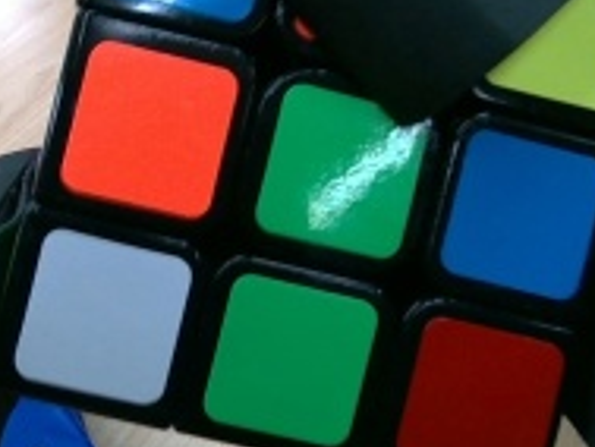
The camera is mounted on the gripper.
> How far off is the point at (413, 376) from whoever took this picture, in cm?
8
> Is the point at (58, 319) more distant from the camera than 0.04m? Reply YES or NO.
YES
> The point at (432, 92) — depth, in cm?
7
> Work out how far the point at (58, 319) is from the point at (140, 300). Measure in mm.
9
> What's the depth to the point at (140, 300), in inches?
3
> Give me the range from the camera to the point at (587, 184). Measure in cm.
8
